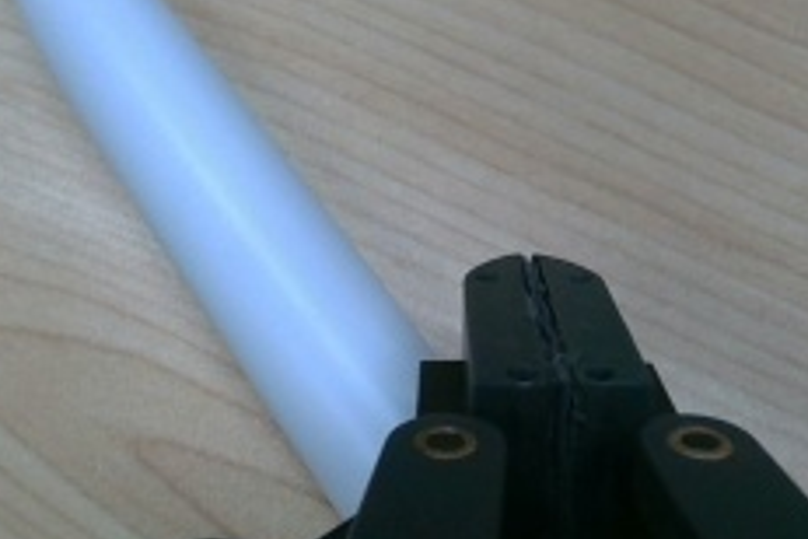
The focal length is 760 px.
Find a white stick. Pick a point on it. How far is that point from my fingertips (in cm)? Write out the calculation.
Where the fingertips would meet: pixel (523, 327), depth ≈ 11.2 cm
White stick: pixel (320, 330), depth ≈ 9.8 cm
Ahead = object depth − fingertip depth = 9.8 − 11.2 = -1.4 cm
Right of the fingertips ≈ -2.7 cm
Down from the fingertips ≈ -0.1 cm
Total distance = √(ahead² + right² + down²) = √((-1.4)² + (-2.7)² + (-0.1)²) = 3.0 cm
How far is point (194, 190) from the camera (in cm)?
12.7
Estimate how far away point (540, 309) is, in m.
0.094
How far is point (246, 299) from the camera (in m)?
0.122
